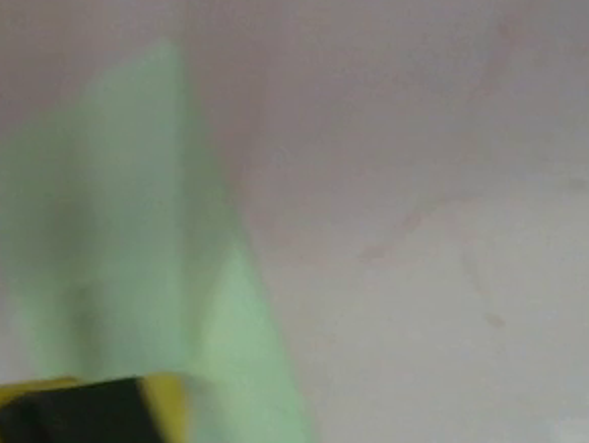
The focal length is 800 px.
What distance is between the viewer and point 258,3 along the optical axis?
0.774 ft

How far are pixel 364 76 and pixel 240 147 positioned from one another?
5.7cm

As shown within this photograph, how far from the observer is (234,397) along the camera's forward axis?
30.0cm

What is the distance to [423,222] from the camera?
0.716 ft

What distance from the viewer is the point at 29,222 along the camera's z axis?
0.37m

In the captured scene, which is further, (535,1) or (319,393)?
(319,393)

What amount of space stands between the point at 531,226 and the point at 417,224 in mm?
34

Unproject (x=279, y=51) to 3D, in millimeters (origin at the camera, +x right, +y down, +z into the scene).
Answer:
(-5, -50, 236)

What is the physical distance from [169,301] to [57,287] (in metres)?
0.08

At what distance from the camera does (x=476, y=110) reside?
0.647ft

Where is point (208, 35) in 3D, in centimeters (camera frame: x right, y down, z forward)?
(-2.8, -6.0, 25.4)

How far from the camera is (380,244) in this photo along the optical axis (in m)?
0.23

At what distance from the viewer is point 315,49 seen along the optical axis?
22.7cm

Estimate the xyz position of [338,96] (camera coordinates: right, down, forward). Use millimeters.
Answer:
(12, -35, 226)

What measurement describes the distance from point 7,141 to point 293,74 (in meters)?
0.18

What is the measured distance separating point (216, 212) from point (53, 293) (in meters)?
0.14

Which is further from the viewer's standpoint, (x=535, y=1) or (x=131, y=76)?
(x=131, y=76)

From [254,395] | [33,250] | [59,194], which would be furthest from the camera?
[33,250]

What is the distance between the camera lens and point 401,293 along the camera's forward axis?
0.23 meters

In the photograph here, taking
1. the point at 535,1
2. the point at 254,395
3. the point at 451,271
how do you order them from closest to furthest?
the point at 535,1 → the point at 451,271 → the point at 254,395

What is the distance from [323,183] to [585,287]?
3.22 inches

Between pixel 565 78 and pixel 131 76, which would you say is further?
pixel 131 76

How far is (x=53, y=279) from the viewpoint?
14.61 inches
